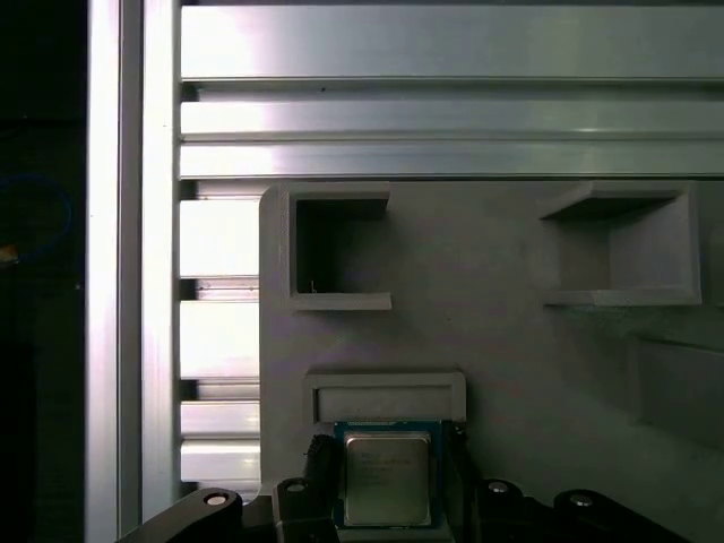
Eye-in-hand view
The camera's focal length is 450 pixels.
The camera sees pixel (264, 204) at a depth of 6.9 inches.
Judging by eye, pixel (136, 321) is 7.1 inches from the camera.
From the camera's viewpoint, the farther of pixel (589, 303) and pixel (329, 397) is pixel (329, 397).
The segment joining pixel (715, 184) and pixel (136, 321) has a length of 9.4 inches.
The camera is separated from pixel (201, 178) by 7.1 inches.
The distance from pixel (264, 204) to pixel (648, 360) is 6.2 inches.
Measured point to point, pixel (201, 178) and pixel (589, 303) are 5.9 inches apart.
The distance between the lens and pixel (648, 360) is 6.5 inches.
